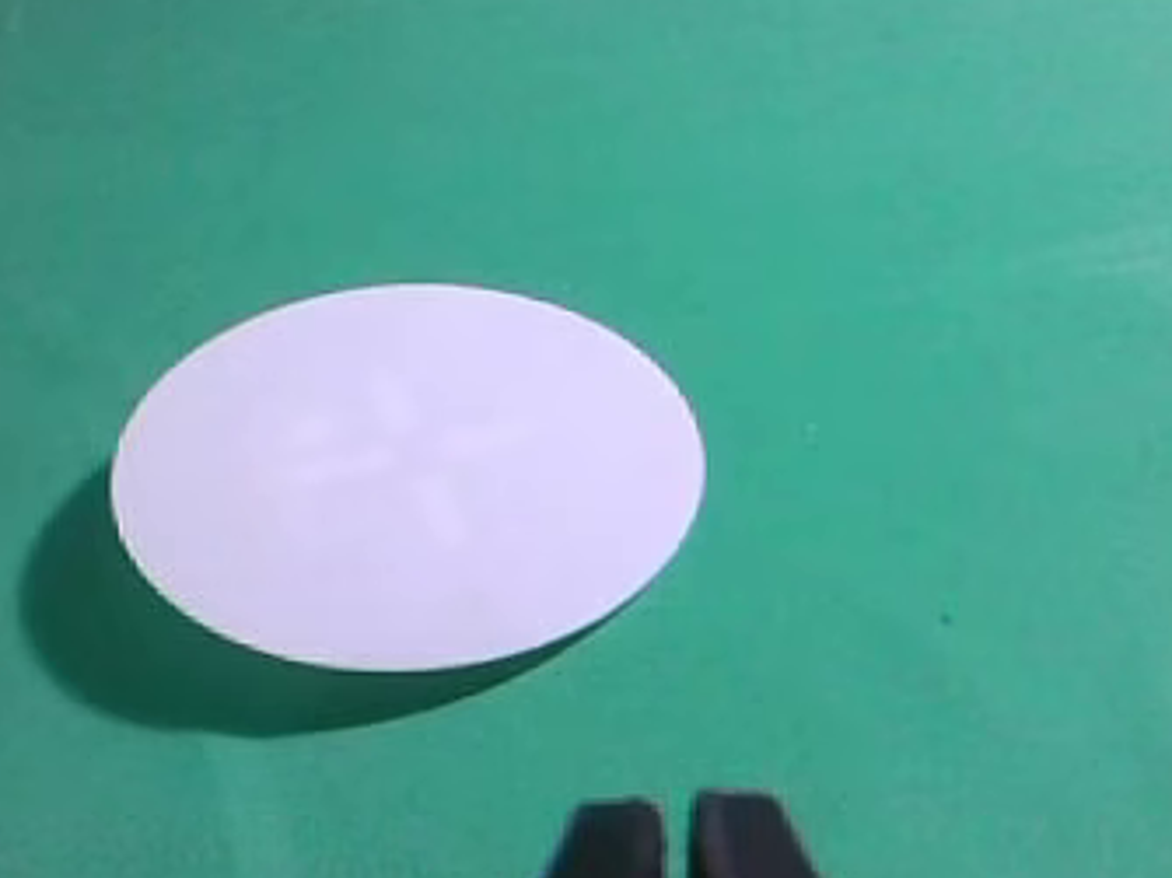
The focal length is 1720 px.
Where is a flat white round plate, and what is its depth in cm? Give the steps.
Pixel: (407, 477)
Opposite edges: (113, 477), (704, 477)
Size in pixels = 704 - 113 = 591 px
Actual size ≈ 11.8 cm
Depth = focal length * actual size / size in pixels = 1720 * 11.8 / 591 = 34.3 cm
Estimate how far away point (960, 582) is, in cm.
31.8
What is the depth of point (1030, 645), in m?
0.304
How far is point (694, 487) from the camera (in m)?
0.343
